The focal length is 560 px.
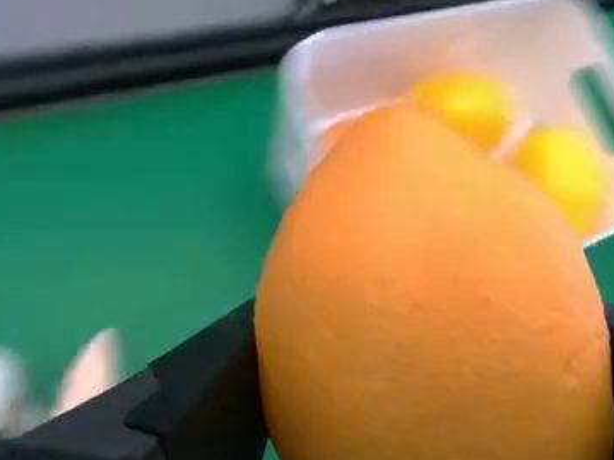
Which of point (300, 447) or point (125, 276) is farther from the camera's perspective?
point (125, 276)

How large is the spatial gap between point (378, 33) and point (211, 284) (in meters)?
0.146

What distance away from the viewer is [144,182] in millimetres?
291

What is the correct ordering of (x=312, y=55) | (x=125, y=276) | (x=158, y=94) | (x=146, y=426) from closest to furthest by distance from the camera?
(x=146, y=426) → (x=312, y=55) → (x=125, y=276) → (x=158, y=94)

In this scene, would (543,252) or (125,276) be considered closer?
(543,252)

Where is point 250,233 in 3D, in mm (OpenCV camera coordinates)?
(-29, 2, 297)

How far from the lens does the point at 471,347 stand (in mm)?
72

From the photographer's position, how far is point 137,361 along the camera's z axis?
0.864ft

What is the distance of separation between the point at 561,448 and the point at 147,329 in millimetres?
226

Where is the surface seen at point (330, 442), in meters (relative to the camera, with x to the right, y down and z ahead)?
(0.003, 0.030, 0.077)

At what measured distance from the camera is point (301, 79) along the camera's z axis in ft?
0.781

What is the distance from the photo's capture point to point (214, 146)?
12.09 inches

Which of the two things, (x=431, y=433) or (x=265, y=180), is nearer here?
(x=431, y=433)

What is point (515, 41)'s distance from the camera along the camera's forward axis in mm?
310

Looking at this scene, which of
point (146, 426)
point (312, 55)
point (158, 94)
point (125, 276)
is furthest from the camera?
point (158, 94)

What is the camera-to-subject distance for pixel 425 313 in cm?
7.2

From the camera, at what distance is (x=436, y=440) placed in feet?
0.237

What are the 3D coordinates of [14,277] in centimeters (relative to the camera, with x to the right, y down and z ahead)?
(-12.9, 2.1, 26.2)

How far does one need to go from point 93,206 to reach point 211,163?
6.2 cm

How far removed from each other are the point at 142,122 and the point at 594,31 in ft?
0.841

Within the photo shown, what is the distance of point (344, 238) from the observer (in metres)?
0.077

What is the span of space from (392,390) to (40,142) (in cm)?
26.1
